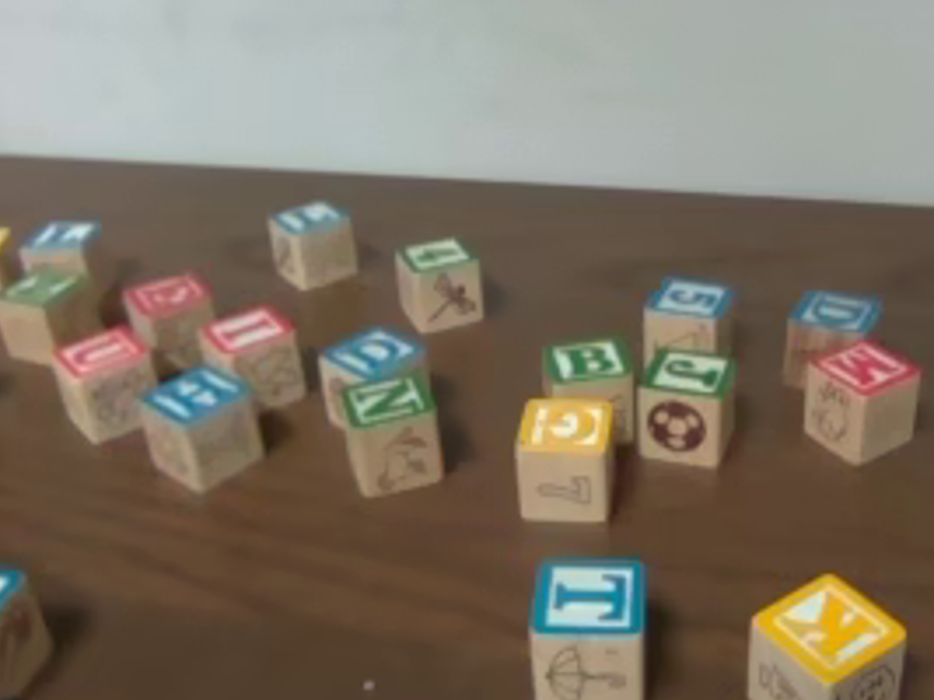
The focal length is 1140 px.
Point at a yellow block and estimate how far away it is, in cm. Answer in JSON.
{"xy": [827, 624], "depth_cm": 29.9}
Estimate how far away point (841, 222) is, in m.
0.59
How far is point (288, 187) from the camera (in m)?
0.66
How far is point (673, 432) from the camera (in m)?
0.41
